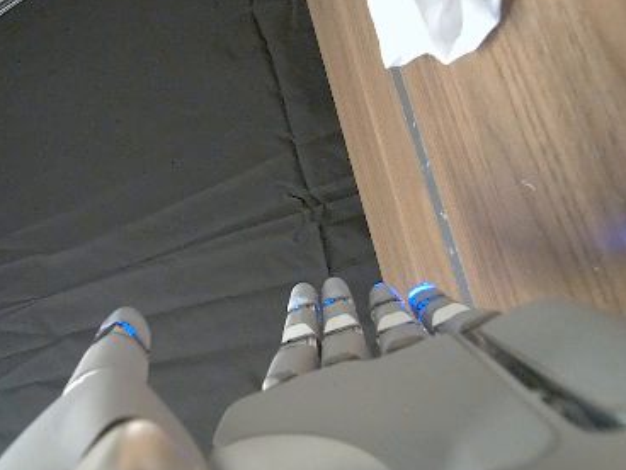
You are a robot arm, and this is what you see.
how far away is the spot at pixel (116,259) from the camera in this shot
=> approx. 0.695 metres
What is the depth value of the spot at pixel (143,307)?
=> approx. 0.672 metres
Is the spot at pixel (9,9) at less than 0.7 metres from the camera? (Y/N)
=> N
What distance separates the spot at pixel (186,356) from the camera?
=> approx. 0.648 metres
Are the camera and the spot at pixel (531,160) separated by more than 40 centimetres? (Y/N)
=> N
